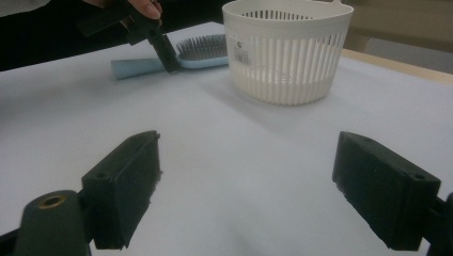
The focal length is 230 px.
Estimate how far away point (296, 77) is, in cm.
26.6
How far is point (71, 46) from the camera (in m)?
0.514
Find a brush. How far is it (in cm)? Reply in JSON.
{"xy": [202, 50], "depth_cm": 39.1}
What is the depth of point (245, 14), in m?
0.339
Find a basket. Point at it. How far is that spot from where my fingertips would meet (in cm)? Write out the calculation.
Where the fingertips would meet: at (244, 141), depth ≈ 11.2 cm
Basket: at (285, 33), depth ≈ 23.6 cm
Ahead = object depth - fingertip depth = 23.6 - 11.2 = 12.4 cm
Right of the fingertips ≈ 5.2 cm
Down from the fingertips ≈ -10.3 cm
Distance = sqrt(ahead^2 + right^2 + down^2) = sqrt(12.4^2 + 5.2^2 + (-10.3)^2) = 16.9 cm
